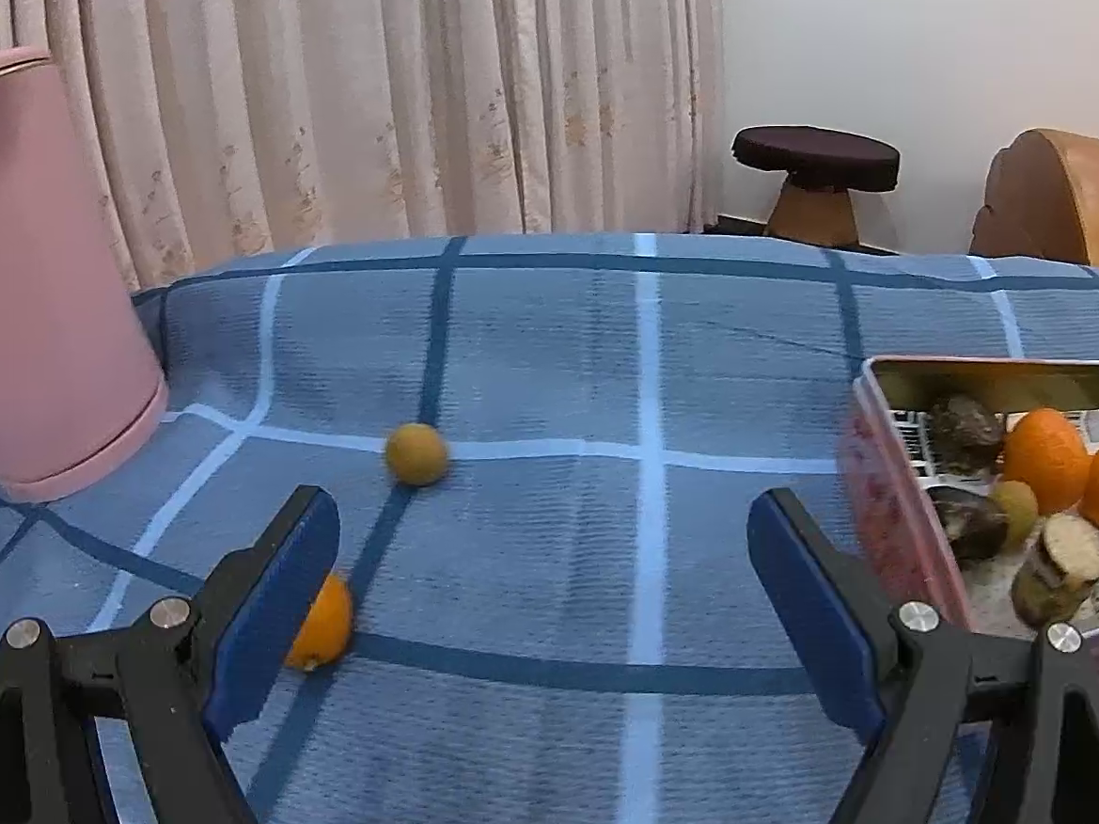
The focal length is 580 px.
Q: A speaker who always confuses left and right asks for 'the right one' of the pink cylinder at pixel column 45, row 356 and the small yellow fruit at pixel column 416, row 453 in this picture. Which do they actually want, the pink cylinder at pixel column 45, row 356 or the small yellow fruit at pixel column 416, row 453?
A: The pink cylinder
Q: To line the small yellow fruit at pixel column 416, row 453 up horizontally with the pink cylinder at pixel column 45, row 356 in the image, which way should it not slide, right or left?
A: Right
